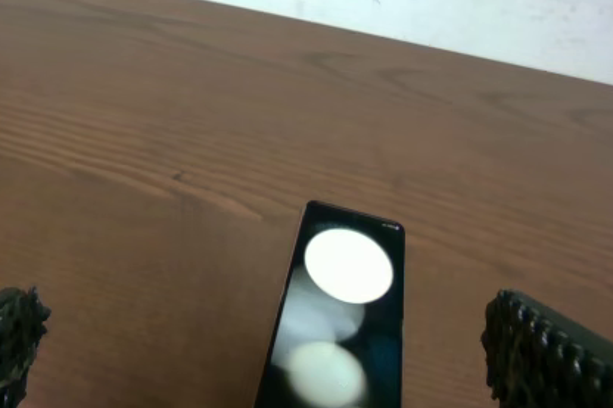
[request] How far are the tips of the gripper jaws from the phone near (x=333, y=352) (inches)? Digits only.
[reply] 6.9
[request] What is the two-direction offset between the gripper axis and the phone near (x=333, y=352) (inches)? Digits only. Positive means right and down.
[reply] (1.4, 5.3)
